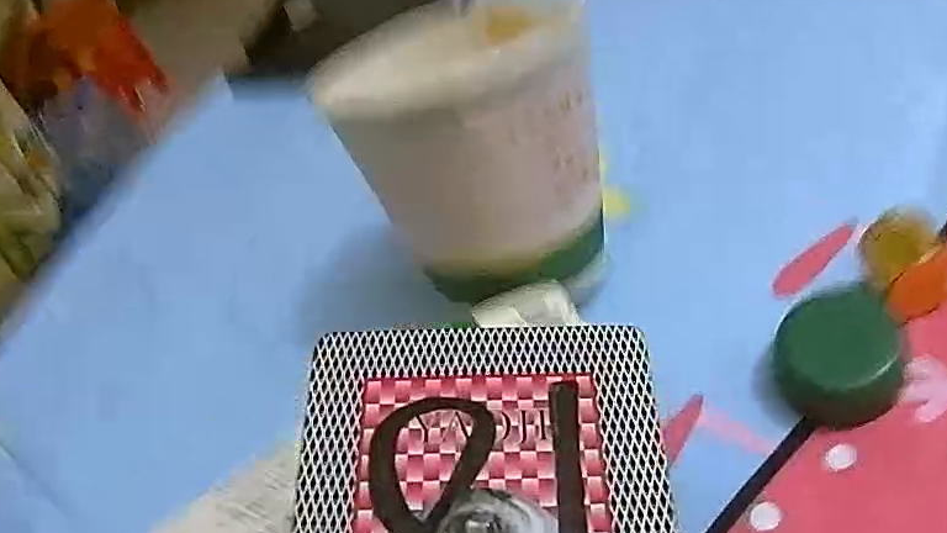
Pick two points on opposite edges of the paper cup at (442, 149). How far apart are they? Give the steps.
Physical size: about 5.7 cm
Endpoints: (357, 168), (597, 117)
Apparent size = sqrt((597 - 357)^2 + (168 - 117)^2) = 245 px
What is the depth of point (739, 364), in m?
0.17
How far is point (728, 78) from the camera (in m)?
0.23
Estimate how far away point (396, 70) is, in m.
0.19
